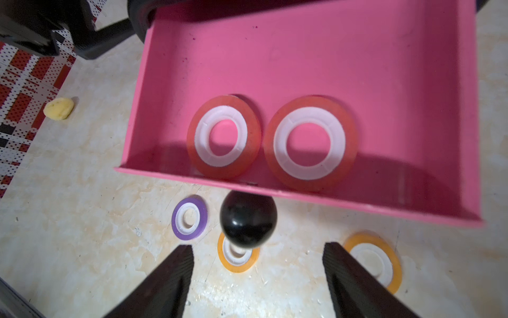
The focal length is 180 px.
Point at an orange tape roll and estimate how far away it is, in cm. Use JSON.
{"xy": [226, 107], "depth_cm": 12.3}
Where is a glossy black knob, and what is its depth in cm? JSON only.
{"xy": [247, 211], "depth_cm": 8.9}
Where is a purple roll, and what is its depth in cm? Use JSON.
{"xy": [186, 233], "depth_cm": 25.3}
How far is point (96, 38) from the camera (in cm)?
15.1
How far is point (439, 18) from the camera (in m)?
0.085
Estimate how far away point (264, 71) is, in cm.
12.7
